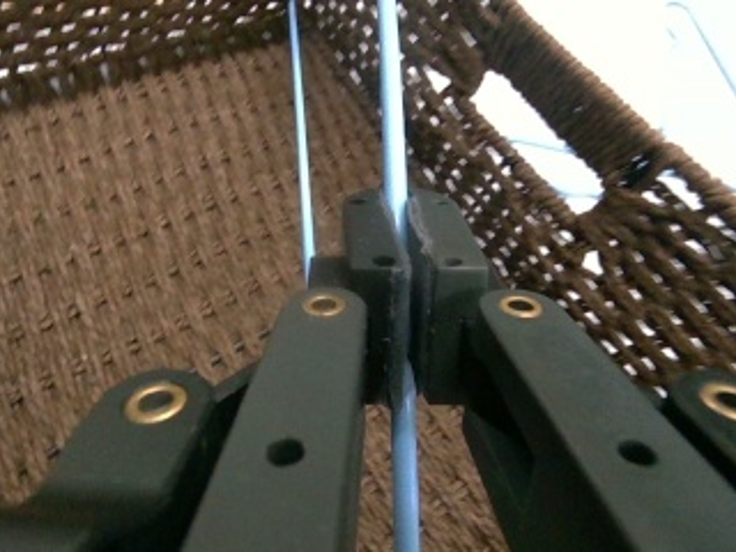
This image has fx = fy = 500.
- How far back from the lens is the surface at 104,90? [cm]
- 26.5 cm.
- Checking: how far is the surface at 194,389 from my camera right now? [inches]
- 2.5 in.
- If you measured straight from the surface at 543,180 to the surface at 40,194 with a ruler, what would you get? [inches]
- 9.1 in.
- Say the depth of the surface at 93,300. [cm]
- 21.2 cm.
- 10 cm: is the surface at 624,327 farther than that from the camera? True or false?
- True.
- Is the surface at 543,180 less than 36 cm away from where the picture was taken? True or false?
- True.
